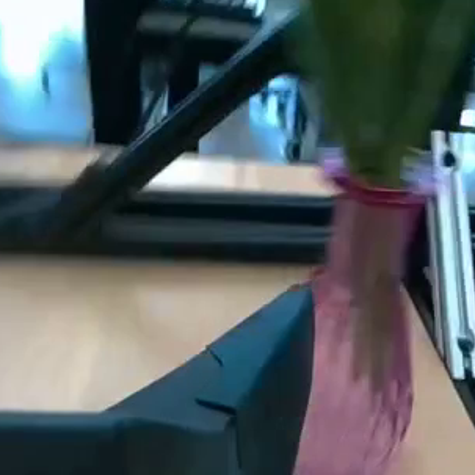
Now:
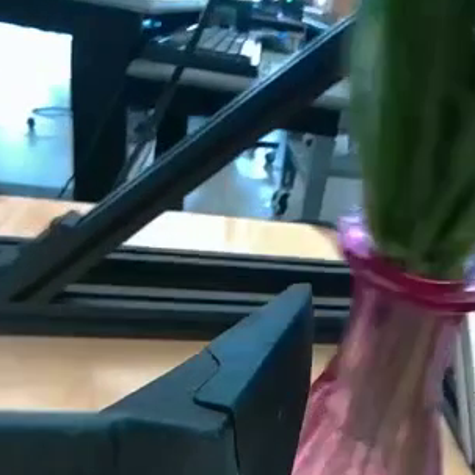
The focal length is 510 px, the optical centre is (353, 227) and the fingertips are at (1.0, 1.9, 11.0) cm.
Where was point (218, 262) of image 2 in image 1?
[231, 201]
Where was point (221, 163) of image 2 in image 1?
[230, 109]
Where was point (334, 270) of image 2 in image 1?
[330, 203]
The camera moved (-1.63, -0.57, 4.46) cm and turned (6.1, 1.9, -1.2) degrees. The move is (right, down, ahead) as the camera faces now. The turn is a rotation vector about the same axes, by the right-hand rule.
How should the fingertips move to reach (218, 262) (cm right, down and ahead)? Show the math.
Match in image 1: (231, 201)
Lens distortion: small
Without the rotation = (231, 201) rotated by (-6.1, -1.9, 1.2) degrees = (213, 253)
Disparity in y = 253 − 262 = -9 px, too small to triangulate
Estimated depth ≈ 33.3 cm
Right of the camera = (x − centre x) × depth ÷ focal length = (218 − 353) × 33.3 ÷ 510 = -8.8 cm
Down from the camera = (y − centre y) × depth ÷ focal length = (262 − 227) × 33.3 ÷ 510 = 2.3 cm
Offset = (right, down, depth) − fingertips = (-8.8, 2.3, 33.3) − (1.0, 1.9, 11.0) = (-9.8, 0.4, 22.3) cm
Is that point where the fingertips would close? no
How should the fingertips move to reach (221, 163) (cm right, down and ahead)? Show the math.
Match in image 1: (230, 109)
Lens distortion: small
Without the rotation = (230, 109) rotated by (-6.1, -1.9, 1.2) degrees = (216, 162)
Disparity in x = 216 − 221 = -5 px, too small to triangulate
Estimated depth ≈ 25.3 cm
Right of the camera = (x − centre x) × depth ÷ focal length = (221 − 353) × 25.3 ÷ 510 = -6.5 cm
Down from the camera = (y − centre y) × depth ÷ focal length = (163 − 227) × 25.3 ÷ 510 = -3.2 cm
Offset = (right, down, depth) − fingertips = (-6.5, -3.2, 25.3) − (1.0, 1.9, 11.0) = (-7.5, -5.1, 14.3) cm
Is that point where the fingertips would close? no
